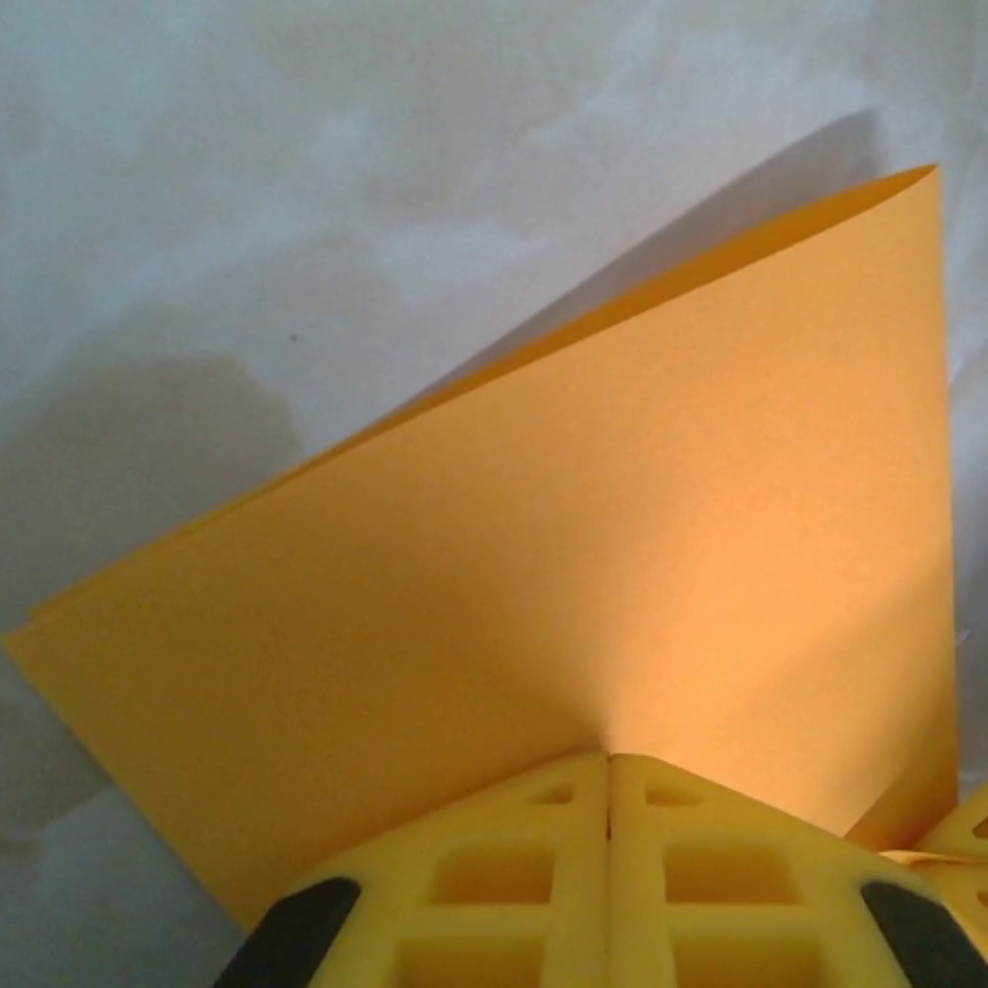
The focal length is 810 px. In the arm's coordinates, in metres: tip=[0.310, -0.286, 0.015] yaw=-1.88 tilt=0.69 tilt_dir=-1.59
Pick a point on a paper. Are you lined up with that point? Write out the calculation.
Paper: pixel (659, 536)
Going straight down, the gripper lands at: (608, 796)
Error right in the picture ~ 0.005 m
Error up in the picture ~ 0.032 m
Picture right, in the arm's axes = (cos(yaw), sin(yaw)) = (cos(-1.88), sin(-1.88)) = (-0.304, -0.953)
Picture up, in the arm's axes = (-sin(yaw), cos(yaw)) = (0.953, -0.304)
Move = error right * picture right + error up * picture up = 0.005 * (-0.304, -0.953) + 0.032 * (0.953, -0.304) = (0.029, -0.014) m
New position = tip + move = (0.310, -0.286) + (0.029, -0.014) = (0.339, -0.300) m
Length of the move = sqrt(0.029**2 + (-0.014)**2) = 0.032 m
Lined up (within 0.02 m)? 0.032 >= 0.02, so no
